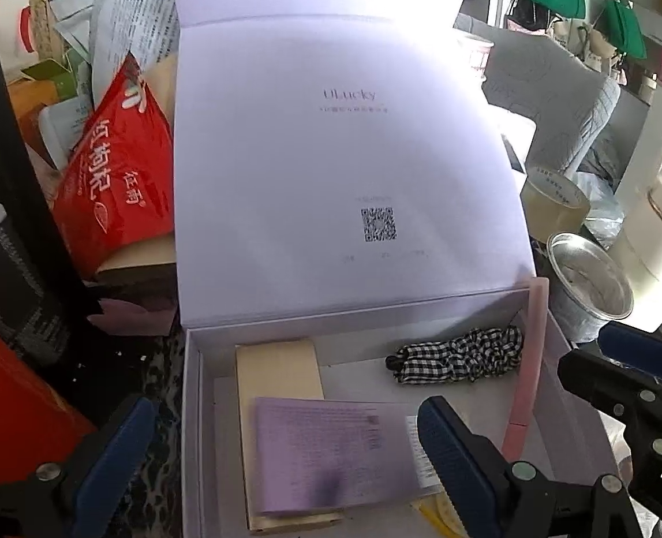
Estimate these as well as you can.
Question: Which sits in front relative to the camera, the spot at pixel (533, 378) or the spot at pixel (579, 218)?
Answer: The spot at pixel (533, 378).

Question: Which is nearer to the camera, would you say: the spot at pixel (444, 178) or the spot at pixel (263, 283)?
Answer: The spot at pixel (263, 283).

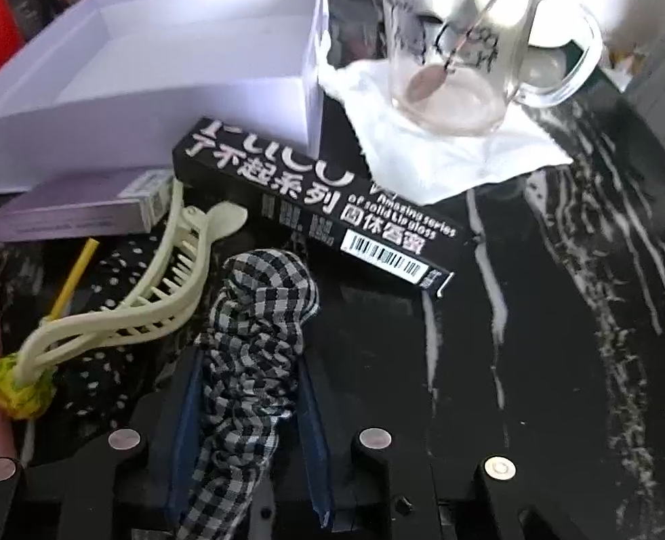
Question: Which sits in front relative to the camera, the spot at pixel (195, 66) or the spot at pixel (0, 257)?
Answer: The spot at pixel (0, 257).

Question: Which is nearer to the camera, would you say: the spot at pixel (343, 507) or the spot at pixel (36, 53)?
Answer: The spot at pixel (343, 507).

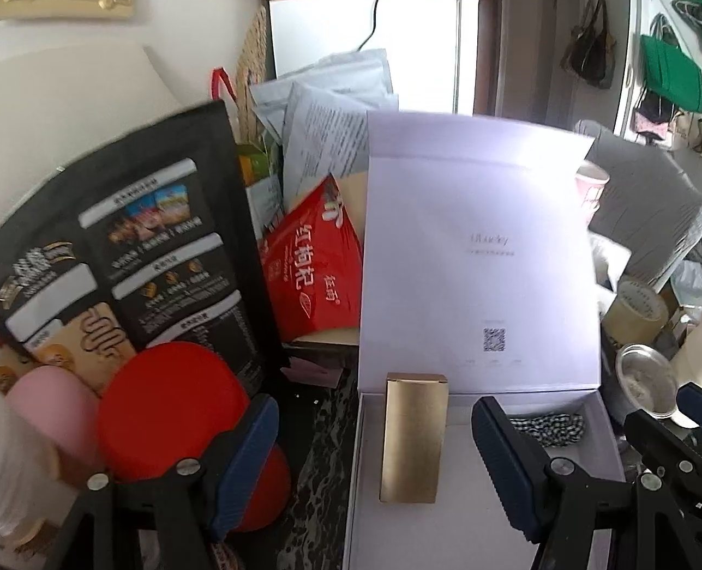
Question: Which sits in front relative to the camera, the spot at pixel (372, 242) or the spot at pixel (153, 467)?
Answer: The spot at pixel (153, 467).

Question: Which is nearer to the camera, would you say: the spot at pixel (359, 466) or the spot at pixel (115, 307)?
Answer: The spot at pixel (115, 307).

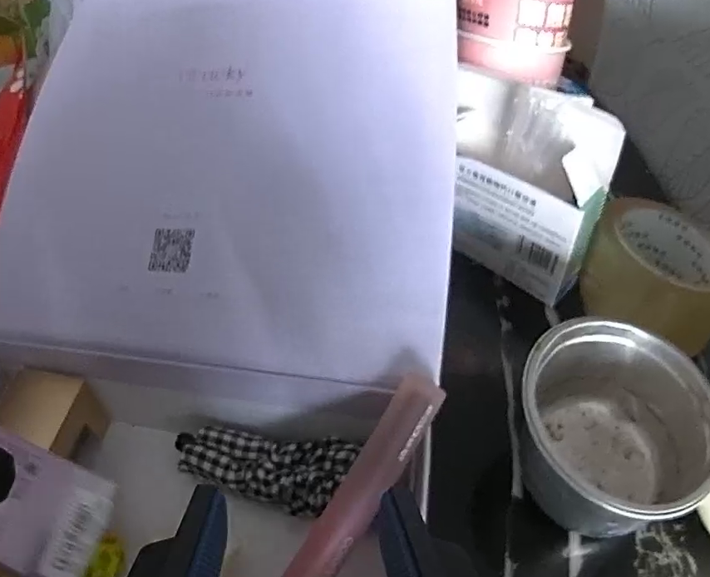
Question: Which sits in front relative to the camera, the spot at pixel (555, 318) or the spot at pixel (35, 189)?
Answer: The spot at pixel (35, 189).

